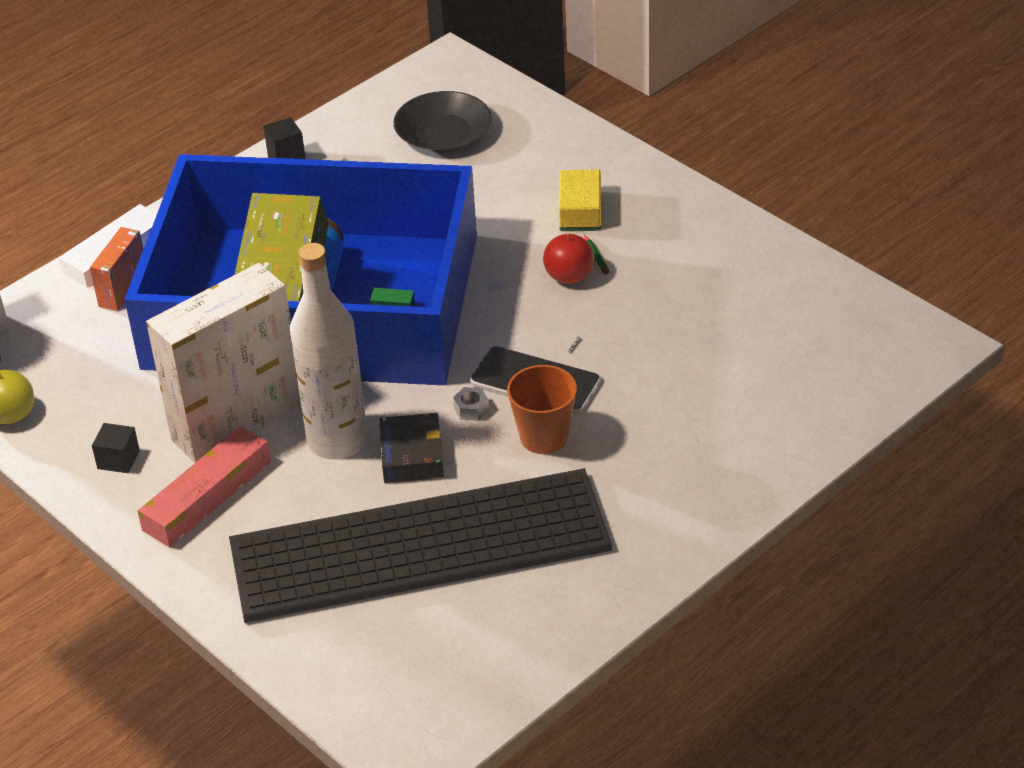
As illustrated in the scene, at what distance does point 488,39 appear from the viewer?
4.141m

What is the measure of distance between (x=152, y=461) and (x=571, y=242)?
0.619 metres

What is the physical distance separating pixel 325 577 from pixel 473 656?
205 millimetres

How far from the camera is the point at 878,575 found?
343.3 cm

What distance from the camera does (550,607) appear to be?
2.521m

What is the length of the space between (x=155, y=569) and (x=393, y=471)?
12.07 inches

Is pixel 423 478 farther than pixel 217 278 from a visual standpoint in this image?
No

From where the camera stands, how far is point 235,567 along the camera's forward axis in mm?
2569

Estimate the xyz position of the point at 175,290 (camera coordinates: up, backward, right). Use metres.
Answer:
(0.125, -2.949, -0.450)

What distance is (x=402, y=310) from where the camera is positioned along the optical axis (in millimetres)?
2726

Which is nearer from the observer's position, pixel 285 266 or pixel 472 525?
pixel 472 525

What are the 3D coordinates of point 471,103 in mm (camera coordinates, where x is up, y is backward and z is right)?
(408, -3208, -59)

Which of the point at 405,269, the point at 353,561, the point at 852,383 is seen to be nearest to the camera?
the point at 353,561

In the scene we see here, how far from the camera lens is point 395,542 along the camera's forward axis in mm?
2585

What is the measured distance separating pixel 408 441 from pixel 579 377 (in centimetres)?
24.7

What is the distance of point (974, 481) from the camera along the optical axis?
3571 mm

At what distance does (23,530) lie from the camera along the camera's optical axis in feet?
11.761
